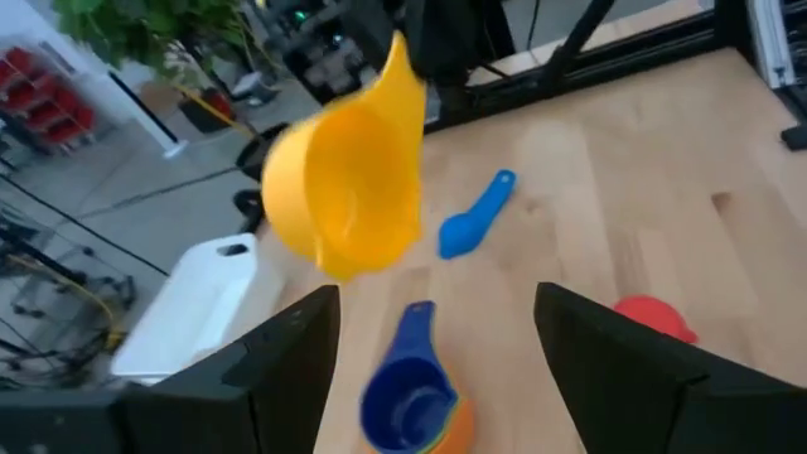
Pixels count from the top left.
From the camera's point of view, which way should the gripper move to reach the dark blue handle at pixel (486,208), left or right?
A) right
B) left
A)

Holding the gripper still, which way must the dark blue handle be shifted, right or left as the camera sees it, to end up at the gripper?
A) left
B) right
A)

